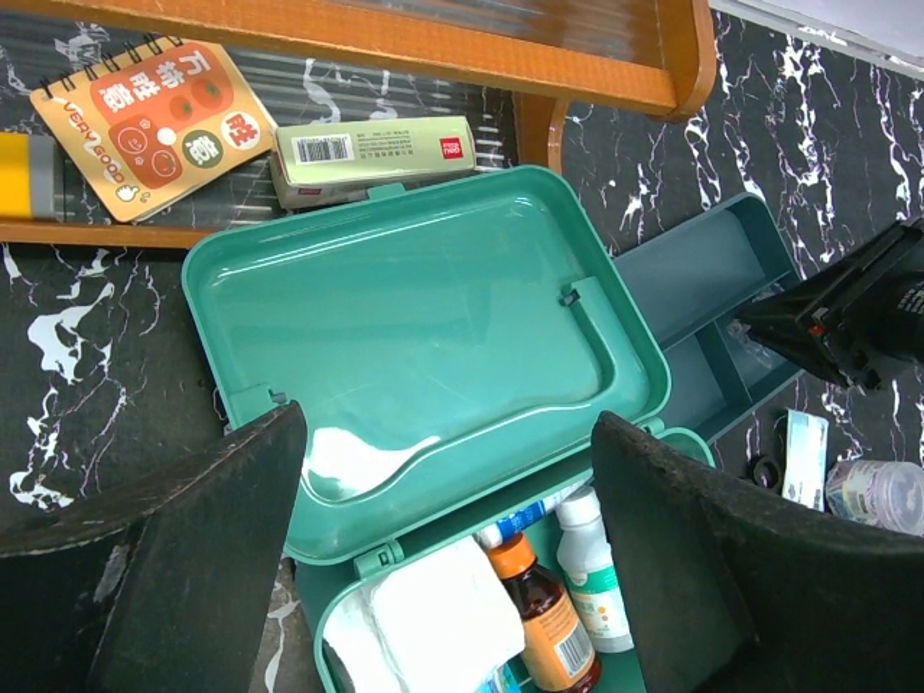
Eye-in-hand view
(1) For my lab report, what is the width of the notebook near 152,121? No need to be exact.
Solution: About 105 millimeters, judging by the image.
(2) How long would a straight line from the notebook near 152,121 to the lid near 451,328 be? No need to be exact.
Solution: About 206 millimeters apart.
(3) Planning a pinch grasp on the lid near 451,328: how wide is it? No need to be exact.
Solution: It's about 215 millimeters across.
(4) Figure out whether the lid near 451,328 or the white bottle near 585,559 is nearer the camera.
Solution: It's the lid.
